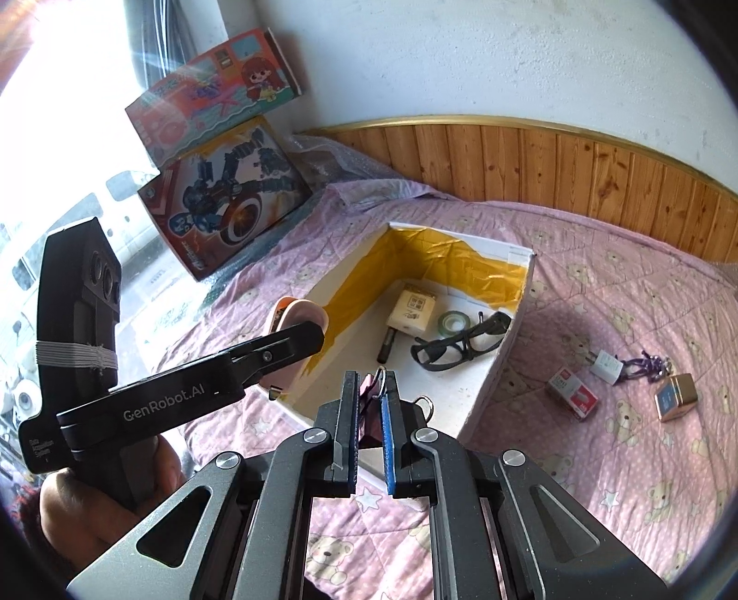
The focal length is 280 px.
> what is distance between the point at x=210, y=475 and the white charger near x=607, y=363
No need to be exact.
41 centimetres
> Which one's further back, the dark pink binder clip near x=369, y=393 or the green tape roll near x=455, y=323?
the green tape roll
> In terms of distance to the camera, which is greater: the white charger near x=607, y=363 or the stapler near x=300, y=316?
the white charger
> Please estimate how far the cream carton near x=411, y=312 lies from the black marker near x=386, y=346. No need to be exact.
6 centimetres
